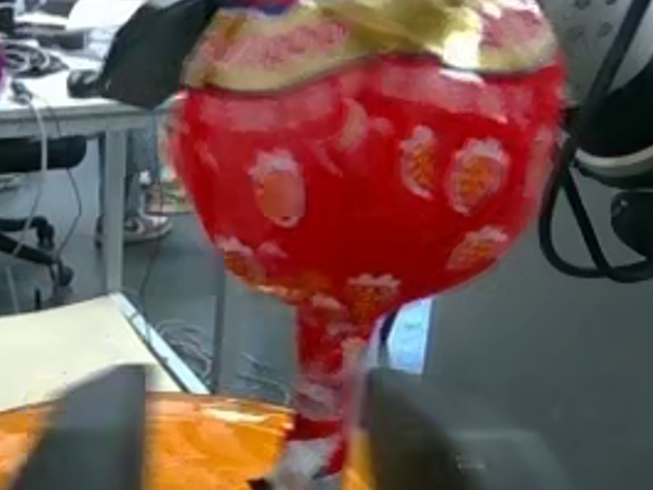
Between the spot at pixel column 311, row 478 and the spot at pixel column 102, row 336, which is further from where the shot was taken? spot at pixel column 102, row 336
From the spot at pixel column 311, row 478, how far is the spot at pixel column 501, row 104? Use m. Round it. 0.05
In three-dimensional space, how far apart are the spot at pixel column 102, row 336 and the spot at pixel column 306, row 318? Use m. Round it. 0.61
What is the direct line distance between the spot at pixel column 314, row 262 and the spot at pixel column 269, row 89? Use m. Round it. 0.02
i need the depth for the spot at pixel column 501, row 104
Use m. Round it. 0.10
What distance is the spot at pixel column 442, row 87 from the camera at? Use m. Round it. 0.10
